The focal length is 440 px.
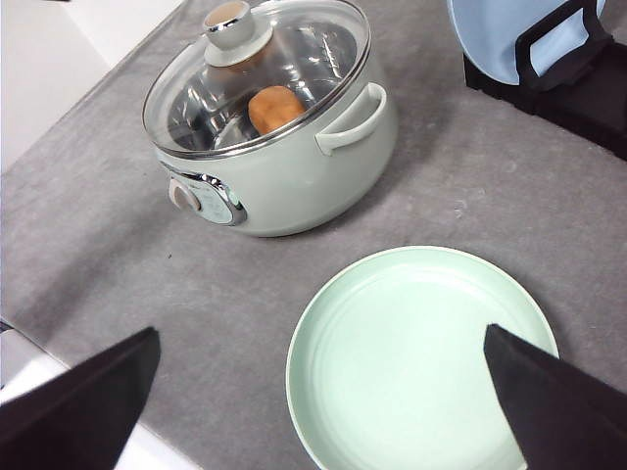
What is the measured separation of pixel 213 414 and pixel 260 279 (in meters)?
0.134

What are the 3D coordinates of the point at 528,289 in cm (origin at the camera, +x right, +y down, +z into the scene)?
(16.7, 4.5, 35.9)

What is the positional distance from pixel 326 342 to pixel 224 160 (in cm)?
17.8

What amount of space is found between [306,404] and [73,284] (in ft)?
1.186

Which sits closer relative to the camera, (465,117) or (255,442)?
(255,442)

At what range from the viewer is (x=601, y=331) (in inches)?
12.76

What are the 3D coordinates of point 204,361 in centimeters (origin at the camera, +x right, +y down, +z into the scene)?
(-11.1, 12.1, 41.9)

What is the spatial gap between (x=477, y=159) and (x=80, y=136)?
66.6 cm

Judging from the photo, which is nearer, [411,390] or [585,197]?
[411,390]

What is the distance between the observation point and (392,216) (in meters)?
0.447

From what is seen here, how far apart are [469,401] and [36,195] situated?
2.297ft

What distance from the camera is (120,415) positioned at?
0.093m

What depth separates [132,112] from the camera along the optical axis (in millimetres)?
763

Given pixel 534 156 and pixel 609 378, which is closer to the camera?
pixel 609 378

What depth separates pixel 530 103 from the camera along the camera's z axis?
0.458 metres

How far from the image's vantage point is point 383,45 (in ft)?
2.076

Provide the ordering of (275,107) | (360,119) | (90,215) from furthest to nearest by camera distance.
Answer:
(90,215) → (275,107) → (360,119)

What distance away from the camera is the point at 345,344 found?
373mm

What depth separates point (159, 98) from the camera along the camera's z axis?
0.478m

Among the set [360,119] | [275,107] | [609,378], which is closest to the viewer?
[609,378]

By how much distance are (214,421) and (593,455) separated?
359 mm

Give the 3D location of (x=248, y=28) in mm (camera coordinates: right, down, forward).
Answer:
(-66, -183, 397)

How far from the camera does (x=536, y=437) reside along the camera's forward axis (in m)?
0.089
